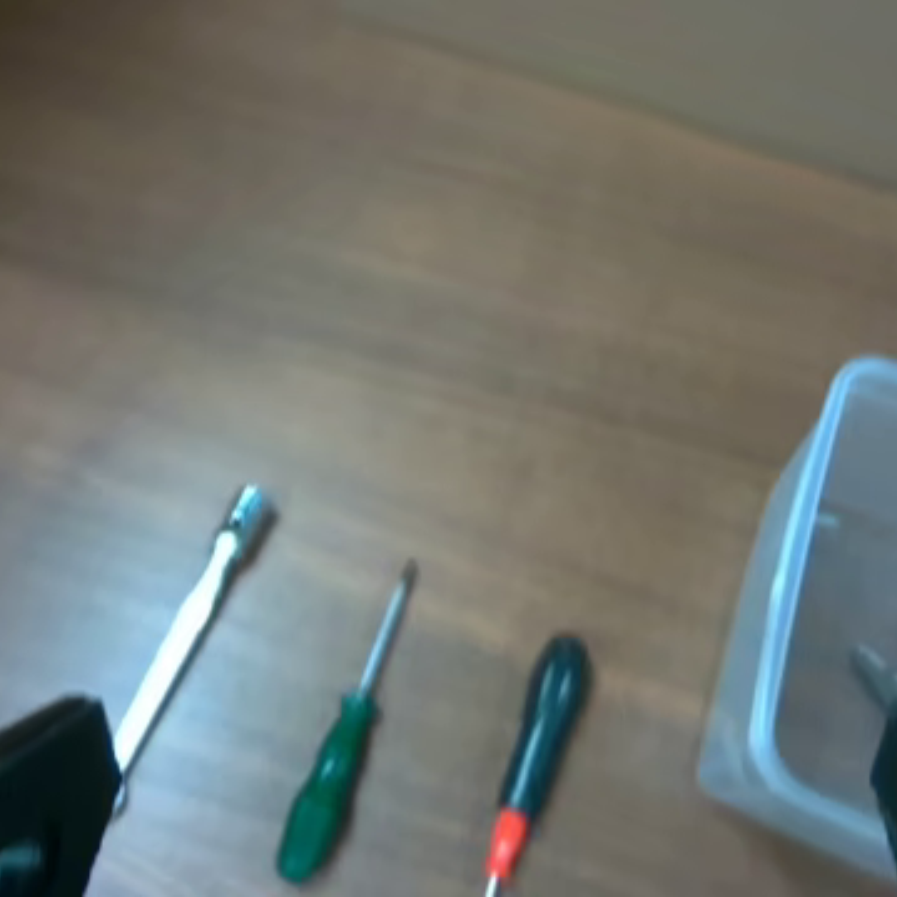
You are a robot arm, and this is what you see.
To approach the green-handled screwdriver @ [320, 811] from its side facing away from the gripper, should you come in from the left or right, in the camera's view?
left

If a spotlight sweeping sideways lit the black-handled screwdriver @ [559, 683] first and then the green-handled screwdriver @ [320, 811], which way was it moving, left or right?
left

